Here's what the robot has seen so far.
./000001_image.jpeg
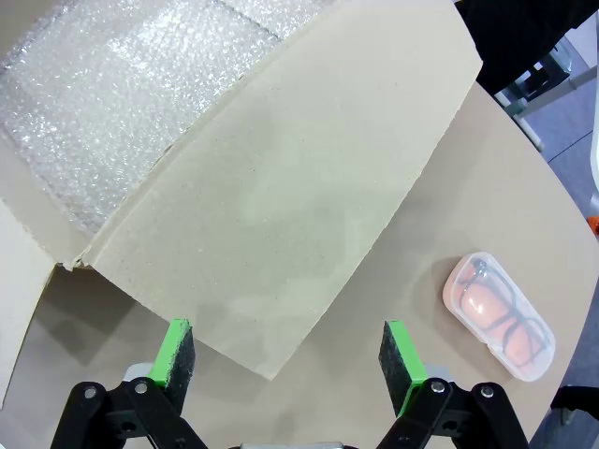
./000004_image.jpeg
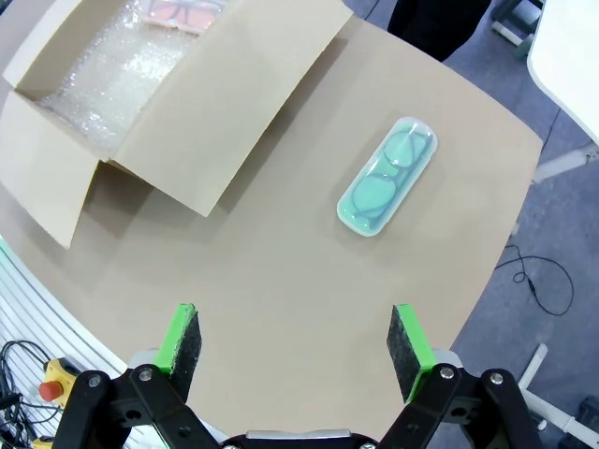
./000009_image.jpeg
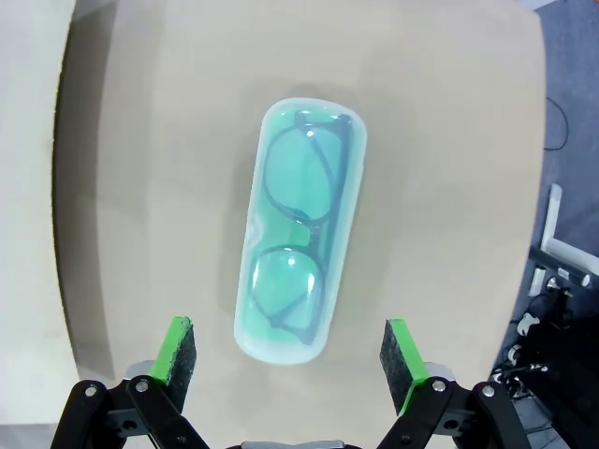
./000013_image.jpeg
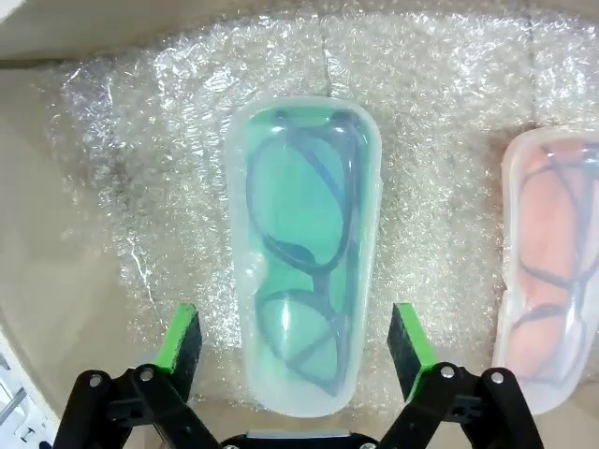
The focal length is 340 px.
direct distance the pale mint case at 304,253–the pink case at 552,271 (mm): 121
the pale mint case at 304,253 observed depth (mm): 158
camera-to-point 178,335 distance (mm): 114
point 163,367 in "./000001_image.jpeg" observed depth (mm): 95
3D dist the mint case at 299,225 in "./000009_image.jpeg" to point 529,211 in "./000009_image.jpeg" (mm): 199
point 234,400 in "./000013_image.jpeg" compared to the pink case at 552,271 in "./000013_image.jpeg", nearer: pink case at 552,271 in "./000013_image.jpeg"
